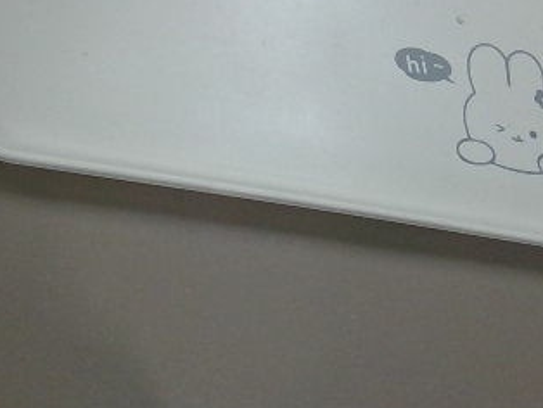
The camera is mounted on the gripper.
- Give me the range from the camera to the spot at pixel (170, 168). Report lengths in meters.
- ~0.299 meters.
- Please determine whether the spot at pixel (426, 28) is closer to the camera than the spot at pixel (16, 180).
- No.
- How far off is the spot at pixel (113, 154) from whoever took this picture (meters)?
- ~0.292 meters.
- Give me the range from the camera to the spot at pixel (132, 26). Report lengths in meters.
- ~0.312 meters.
